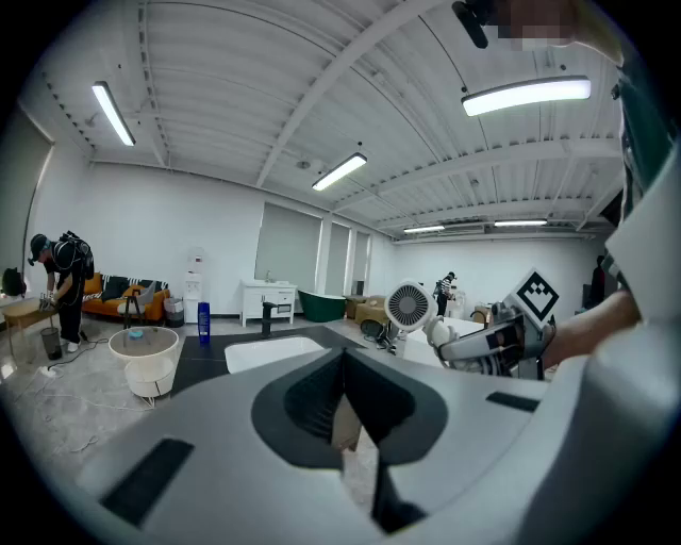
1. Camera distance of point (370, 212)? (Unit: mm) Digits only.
4075
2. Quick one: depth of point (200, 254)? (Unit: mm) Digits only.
2168
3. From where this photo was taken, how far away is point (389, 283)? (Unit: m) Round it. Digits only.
5.49
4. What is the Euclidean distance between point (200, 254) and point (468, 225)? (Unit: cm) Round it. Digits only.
568
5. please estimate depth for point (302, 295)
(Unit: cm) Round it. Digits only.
323
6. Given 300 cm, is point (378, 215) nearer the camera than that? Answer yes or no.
No.
